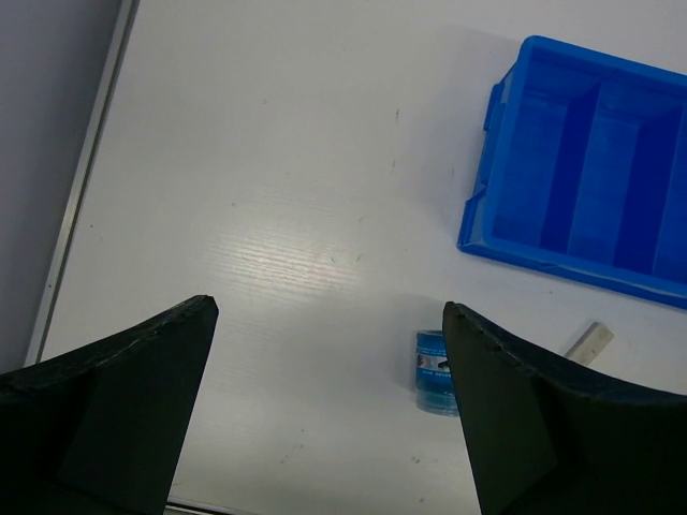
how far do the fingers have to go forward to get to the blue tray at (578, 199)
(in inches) 8.5 in
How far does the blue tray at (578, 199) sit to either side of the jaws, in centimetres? Right 22.5 cm
